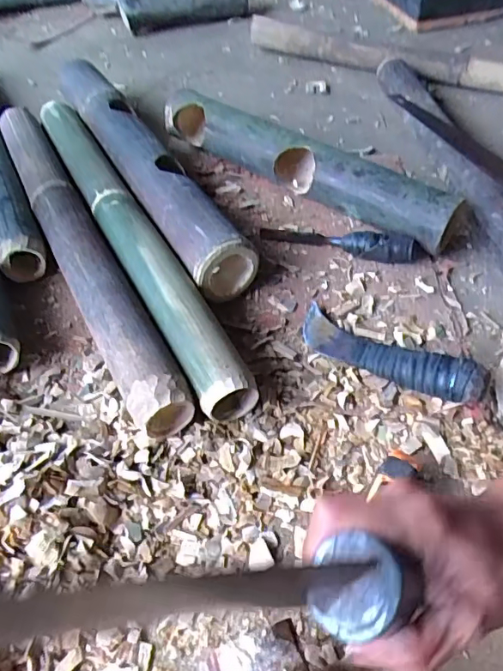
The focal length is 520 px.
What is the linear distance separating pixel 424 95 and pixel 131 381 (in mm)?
682

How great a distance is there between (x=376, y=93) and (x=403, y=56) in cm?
9.0

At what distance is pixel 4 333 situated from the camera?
0.543 m

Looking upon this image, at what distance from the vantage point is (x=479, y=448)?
0.503 meters

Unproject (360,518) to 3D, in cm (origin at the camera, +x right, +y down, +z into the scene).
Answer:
(4.7, 7.9, 22.3)

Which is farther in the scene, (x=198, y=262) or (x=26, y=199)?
(x=26, y=199)

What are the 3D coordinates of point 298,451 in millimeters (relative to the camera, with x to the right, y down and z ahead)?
(46, 114, 507)

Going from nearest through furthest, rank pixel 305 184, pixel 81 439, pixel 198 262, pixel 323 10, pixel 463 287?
pixel 81 439, pixel 198 262, pixel 463 287, pixel 305 184, pixel 323 10

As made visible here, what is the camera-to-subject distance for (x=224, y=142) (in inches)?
30.37

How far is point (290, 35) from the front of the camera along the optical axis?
107.7cm

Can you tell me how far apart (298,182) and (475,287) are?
292mm

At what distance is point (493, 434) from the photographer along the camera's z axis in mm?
511

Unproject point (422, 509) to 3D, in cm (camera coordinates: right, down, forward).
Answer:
(7.6, 7.7, 22.9)

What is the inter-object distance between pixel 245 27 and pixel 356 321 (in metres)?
0.848

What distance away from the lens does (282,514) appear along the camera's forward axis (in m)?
0.474

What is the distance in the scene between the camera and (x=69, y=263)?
1.981ft

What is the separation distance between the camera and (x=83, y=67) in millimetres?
917

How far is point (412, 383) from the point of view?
526 millimetres

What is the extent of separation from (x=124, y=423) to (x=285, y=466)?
0.164 m

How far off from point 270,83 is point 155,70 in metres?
0.247

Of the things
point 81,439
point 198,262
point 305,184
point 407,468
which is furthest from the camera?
point 305,184

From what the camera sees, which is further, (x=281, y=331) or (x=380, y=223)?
(x=380, y=223)
